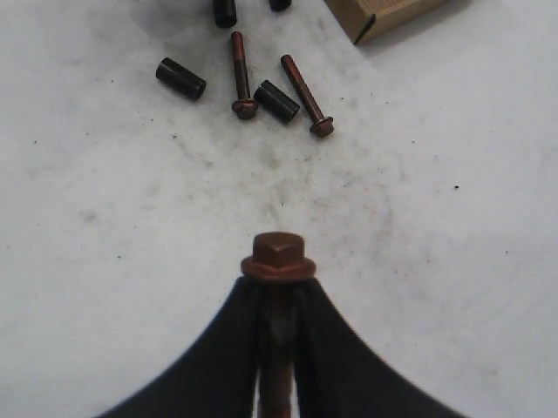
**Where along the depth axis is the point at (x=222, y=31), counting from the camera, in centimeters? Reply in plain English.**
The estimated depth of the point at (x=222, y=31) from the camera is 34.7 cm.

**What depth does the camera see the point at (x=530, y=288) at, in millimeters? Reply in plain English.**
Measured from the camera, the point at (x=530, y=288) is 337 mm away.

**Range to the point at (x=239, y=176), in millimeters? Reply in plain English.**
Along the camera's viewing axis, the point at (x=239, y=176) is 319 mm out.

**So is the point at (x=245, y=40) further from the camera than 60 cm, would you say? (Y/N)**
N

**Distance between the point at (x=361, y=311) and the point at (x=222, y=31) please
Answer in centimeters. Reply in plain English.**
The estimated distance from the point at (x=222, y=31) to the point at (x=361, y=311) is 24.3 cm.

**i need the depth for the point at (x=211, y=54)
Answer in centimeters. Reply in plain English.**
Seen from the camera, the point at (x=211, y=54) lies at a depth of 34.1 cm.

